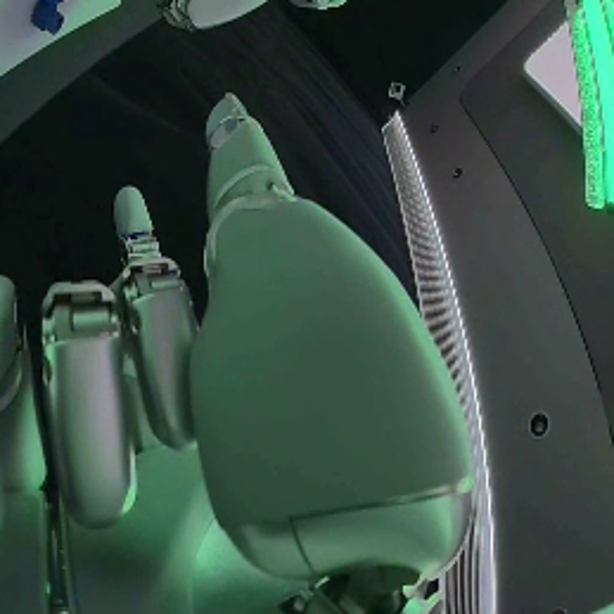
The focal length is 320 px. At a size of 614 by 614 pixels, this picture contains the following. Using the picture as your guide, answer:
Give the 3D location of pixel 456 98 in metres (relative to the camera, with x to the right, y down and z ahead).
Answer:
(1.378, -1.364, 2.432)

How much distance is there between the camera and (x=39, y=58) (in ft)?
0.639

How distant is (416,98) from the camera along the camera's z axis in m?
2.879

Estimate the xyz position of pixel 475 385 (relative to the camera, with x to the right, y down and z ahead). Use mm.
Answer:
(1023, 390, 1832)

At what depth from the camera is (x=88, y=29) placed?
0.832 feet

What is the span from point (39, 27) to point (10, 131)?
0.121 m

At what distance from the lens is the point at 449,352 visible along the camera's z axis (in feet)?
6.575

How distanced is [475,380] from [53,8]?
2.156 metres

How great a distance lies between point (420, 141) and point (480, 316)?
147.9cm

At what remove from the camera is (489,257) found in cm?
196.3

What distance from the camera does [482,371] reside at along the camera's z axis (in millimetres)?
1813

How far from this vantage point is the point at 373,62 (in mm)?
2653

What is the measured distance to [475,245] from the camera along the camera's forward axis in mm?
2065

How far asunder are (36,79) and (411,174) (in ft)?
9.581

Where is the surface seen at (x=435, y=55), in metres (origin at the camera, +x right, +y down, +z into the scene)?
(1.318, -1.797, 2.554)

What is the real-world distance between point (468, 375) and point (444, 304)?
45.2cm

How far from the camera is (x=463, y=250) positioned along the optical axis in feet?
7.036
